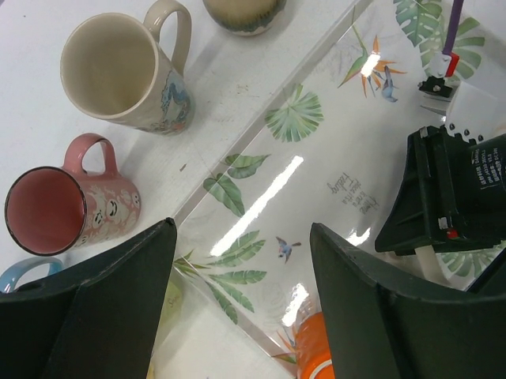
Input: Tell me: which way should the gripper move sideways to line up with the leaf-patterned tray at column 320, row 158, left or right?
Options: right | left
Output: right
Input: Are the gripper's fingertips right or left of the pink mug from this viewpoint?
Options: left | right
Output: right
